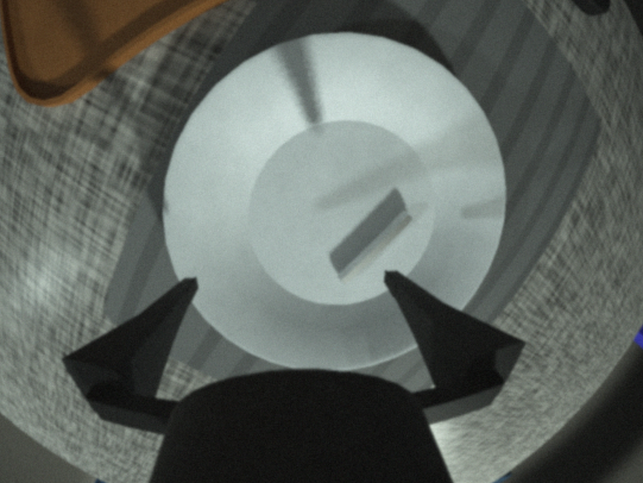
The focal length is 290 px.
quick q: the plate at (327, 193) under 20 centimeters from the cam? Answer yes or no. Answer: Yes
Please give distance of the surface at (175, 179) from the plate at (327, 193). Roughly is fine. Answer: 8 centimeters
Check whether the distance from the camera to the surface at (536, 227) is below 30 centimeters. Answer yes or no. Answer: Yes
For the log: distance between the surface at (403, 7) and the surface at (162, 257)? Roughly is fine. Answer: 21 centimeters
